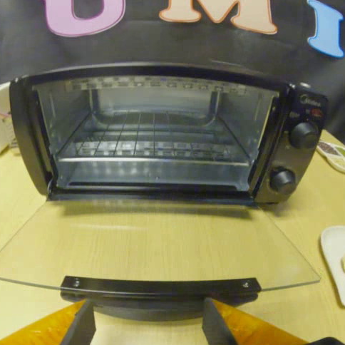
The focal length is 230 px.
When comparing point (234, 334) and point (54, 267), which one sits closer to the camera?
point (234, 334)

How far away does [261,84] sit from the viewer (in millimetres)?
202

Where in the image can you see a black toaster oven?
(163, 134)

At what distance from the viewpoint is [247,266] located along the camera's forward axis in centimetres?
21.9

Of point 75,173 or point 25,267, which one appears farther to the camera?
point 75,173

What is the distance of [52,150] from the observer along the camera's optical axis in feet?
0.789

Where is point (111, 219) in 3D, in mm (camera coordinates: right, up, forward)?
(-71, -62, 260)

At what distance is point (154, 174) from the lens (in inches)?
11.70

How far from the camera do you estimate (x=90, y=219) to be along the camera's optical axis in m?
0.258

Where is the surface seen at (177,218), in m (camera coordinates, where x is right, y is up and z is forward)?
(0.007, -0.062, 0.270)

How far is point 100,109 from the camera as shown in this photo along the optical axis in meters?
0.431

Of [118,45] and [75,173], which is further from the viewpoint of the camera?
[118,45]

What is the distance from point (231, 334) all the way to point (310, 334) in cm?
16.0

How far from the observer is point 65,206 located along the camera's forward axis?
0.273 metres

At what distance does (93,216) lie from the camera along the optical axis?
0.863 ft

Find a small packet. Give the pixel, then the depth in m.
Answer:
[342, 159], 0.466 m

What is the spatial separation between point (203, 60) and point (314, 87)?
15.10 inches

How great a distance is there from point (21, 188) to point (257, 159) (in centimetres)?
33.2

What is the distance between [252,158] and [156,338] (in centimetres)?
24.1
